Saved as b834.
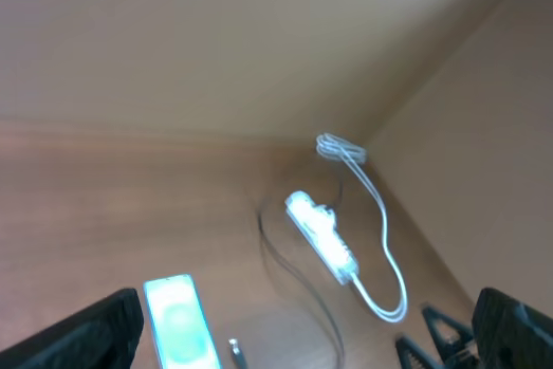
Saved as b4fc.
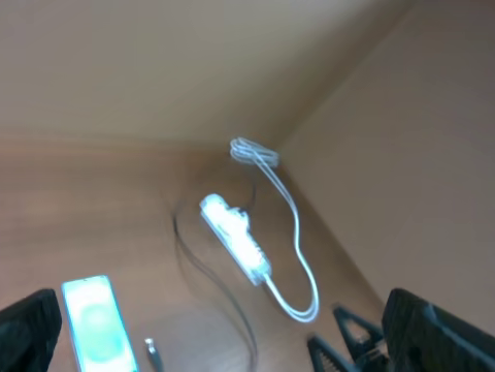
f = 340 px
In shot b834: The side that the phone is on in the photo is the left.
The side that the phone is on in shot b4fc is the left.
